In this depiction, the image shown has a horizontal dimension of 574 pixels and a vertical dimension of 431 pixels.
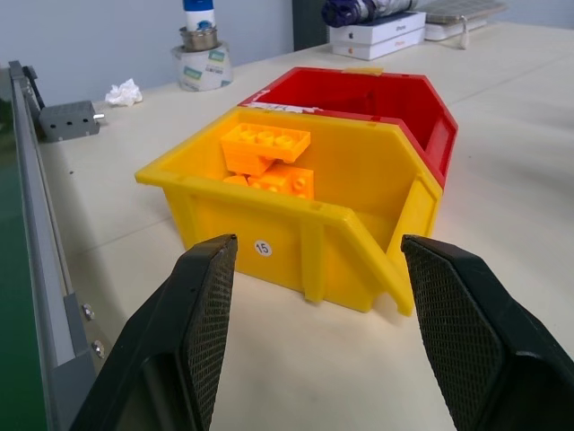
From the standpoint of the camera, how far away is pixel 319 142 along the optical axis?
27.1 centimetres

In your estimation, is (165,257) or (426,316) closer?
(426,316)

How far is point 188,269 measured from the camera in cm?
7.6

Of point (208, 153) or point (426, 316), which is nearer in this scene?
point (426, 316)

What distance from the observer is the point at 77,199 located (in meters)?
0.340

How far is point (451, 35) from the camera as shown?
725mm

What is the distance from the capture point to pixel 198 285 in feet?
0.232

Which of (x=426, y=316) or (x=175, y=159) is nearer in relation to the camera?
(x=426, y=316)

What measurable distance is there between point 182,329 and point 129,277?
21.1 centimetres

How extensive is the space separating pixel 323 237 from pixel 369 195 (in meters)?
0.105

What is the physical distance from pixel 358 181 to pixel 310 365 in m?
0.140

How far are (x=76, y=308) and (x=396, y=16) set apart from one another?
0.766 metres

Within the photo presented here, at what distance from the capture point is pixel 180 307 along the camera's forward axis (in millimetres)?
65

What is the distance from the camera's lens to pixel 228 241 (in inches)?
4.08

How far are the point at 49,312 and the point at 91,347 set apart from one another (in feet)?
0.080

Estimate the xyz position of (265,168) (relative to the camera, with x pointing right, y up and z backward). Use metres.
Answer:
(-0.016, 0.037, -0.273)

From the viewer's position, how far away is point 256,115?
283 mm

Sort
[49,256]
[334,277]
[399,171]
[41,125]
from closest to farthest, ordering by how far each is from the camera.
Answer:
[49,256], [334,277], [399,171], [41,125]

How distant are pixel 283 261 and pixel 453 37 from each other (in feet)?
2.474

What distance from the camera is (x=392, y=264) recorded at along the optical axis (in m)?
0.175

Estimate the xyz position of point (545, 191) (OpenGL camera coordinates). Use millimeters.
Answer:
(210, 20, -286)

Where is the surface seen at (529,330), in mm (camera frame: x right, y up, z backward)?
(41, -19, -59)

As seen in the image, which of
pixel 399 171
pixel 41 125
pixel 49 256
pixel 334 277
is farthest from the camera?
pixel 41 125
